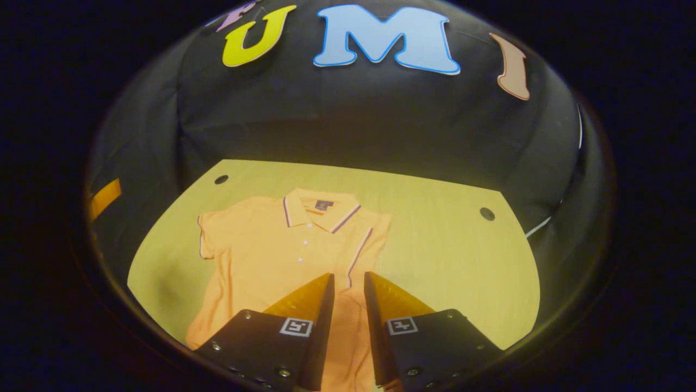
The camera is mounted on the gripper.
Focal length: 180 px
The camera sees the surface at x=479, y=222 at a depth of 36 cm.
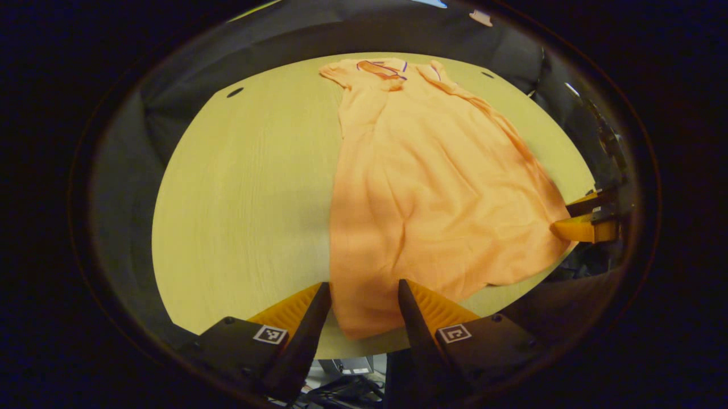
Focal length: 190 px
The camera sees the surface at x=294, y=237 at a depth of 17 cm.
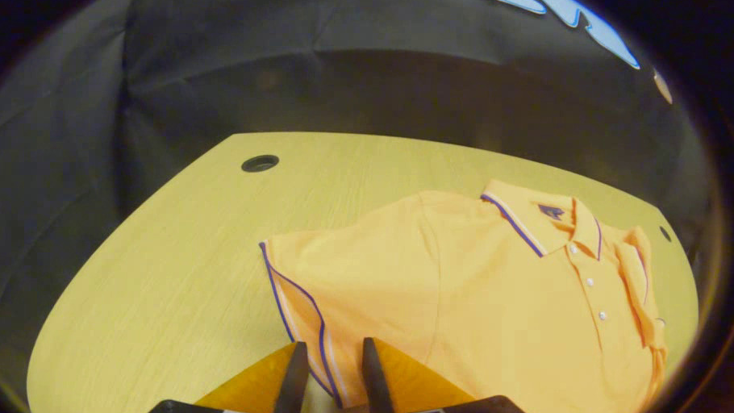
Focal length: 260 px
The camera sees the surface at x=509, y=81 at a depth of 35 cm.
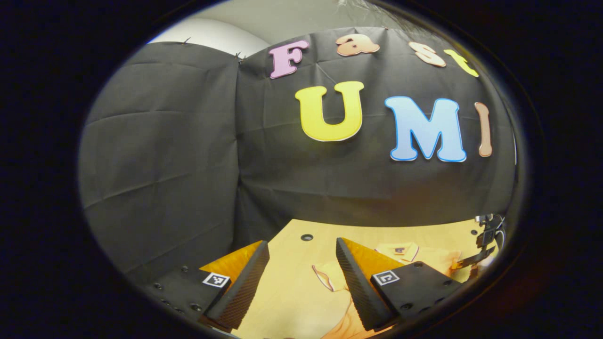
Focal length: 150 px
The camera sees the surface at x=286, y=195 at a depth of 55 cm.
